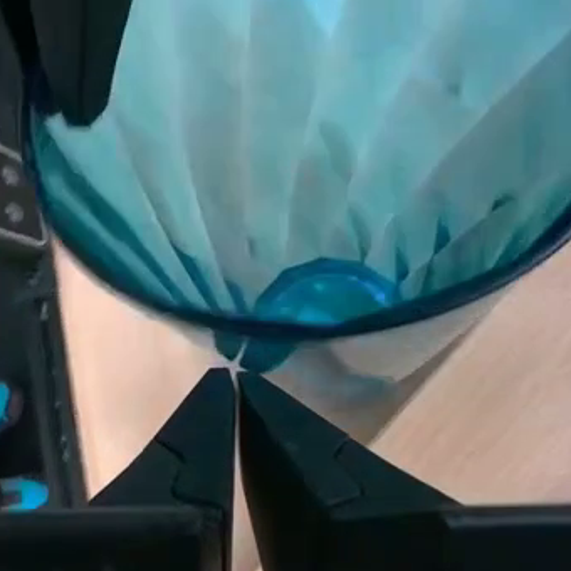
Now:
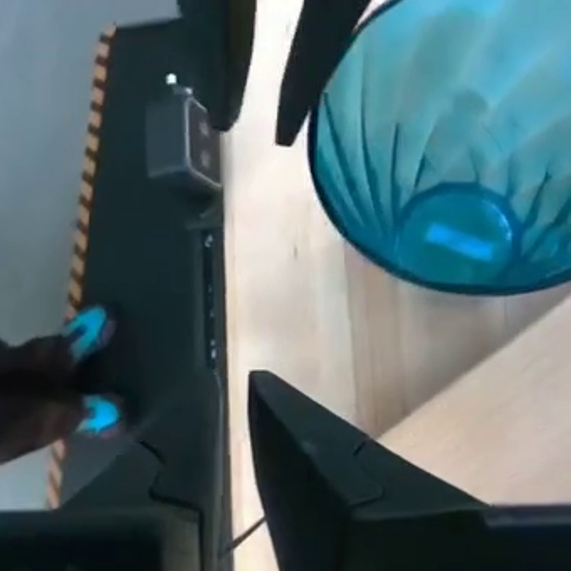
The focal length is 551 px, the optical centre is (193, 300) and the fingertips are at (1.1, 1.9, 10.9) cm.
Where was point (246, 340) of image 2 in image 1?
[101, 432]
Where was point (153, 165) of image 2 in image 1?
out of view
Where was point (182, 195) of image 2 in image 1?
out of view
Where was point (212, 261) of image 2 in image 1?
[51, 338]
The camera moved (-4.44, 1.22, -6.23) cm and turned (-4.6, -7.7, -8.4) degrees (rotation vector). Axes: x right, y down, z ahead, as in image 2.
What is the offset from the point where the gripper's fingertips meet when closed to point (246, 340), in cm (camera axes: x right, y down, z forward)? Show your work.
In image 1: (101, 432)
Lens distortion: small
With the camera's turn undone = (101, 432) rotated by (4.6, 7.7, 8.4) degrees = (162, 375)
Parallax in x = 162 - 246 = -84 px
Pixels from centre = 162 - 193 = -31 px
Depth = (focal length * move right - pixels from centre * move ahead) / parallax = (551 * (-4.44) - (-31) * (-6.23)) / (-84) = (-2446.44 - 193.13) / (-84) = -2639.57 / (-84) = 31.4 cm
Right of the camera = (x - centre x) * depth / focal length = (246 - 193) * 31.4 / 551 = 3.0 cm
Down from the camera = (y - centre y) * depth / focal length = (340 - 300) * 31.4 / 551 = 2.3 cm
From the fingertips = (right, down, depth) - fingertips = (3.0, 2.3, 31.4) - (1.1, 1.9, 10.9) = (1.9, 0.4, 20.5) cm
Between the fingers? no
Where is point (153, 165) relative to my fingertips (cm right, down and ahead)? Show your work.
In image 1: out of view, so can't triangulate
Depth by eye ~ 29.6 cm
Right of the camera = (x - centre x) * depth / focal length = (153 - 193) * 29.6 / 551 = -2.1 cm
Down from the camera = (y - centre y) * depth / focal length = (165 - 300) * 29.6 / 551 = -7.3 cm
From the fingertips = (right, down, depth) - fingertips = (-2.1, -7.3, 29.6) - (1.1, 1.9, 10.9) = (-3.2, -9.2, 18.7) cm
Between the fingers? no
